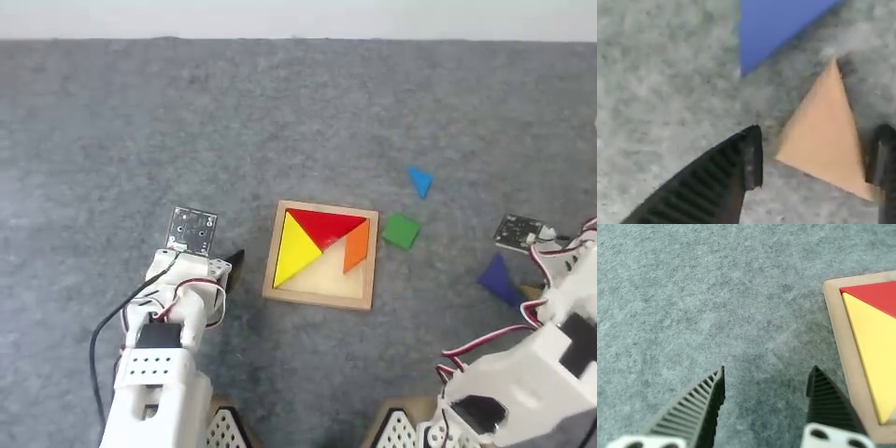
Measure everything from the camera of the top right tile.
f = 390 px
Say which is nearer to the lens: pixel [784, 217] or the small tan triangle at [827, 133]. small tan triangle at [827, 133]
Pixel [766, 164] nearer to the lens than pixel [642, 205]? Nope
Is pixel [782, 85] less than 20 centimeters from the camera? Yep
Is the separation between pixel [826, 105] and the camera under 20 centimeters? Yep
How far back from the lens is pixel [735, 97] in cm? 11.9
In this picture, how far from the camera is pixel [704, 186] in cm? 10.3
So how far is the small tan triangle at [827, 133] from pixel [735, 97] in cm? 2.9
